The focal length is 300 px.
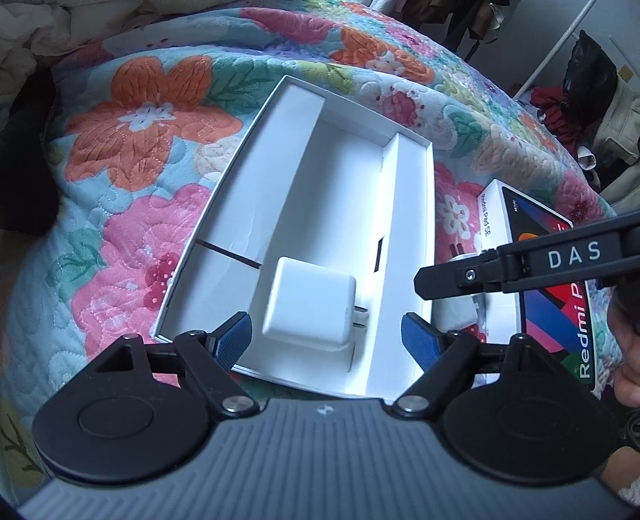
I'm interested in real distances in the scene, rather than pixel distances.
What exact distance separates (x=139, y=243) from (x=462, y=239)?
310mm

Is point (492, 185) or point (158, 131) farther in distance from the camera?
point (492, 185)

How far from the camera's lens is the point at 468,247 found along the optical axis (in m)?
0.301

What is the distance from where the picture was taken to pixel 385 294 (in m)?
0.204

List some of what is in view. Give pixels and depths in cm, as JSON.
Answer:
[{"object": "Redmi Pad box lid", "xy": [556, 304], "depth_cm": 25.3}, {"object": "floral quilt", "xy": [132, 168], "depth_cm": 20.9}, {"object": "white open box tray", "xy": [256, 192], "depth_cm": 19.9}, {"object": "white charger plug", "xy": [308, 308], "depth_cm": 17.9}]

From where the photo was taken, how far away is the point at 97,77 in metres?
0.213

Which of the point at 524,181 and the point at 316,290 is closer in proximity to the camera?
the point at 316,290

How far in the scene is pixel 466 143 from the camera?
305 millimetres

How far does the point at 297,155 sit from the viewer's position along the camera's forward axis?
0.742 ft

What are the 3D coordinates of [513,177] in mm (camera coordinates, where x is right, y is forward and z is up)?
(247, 325, 94)

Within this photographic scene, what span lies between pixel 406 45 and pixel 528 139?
1.138 feet

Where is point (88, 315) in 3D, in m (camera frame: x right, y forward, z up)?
(-0.163, 0.154, -0.046)

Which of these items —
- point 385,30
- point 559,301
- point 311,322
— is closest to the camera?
point 311,322

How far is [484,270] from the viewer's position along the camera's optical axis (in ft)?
0.315

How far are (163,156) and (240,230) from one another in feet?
0.362

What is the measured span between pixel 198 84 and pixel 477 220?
1.141 feet

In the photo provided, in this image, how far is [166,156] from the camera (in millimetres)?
219

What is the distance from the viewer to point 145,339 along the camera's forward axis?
0.535ft
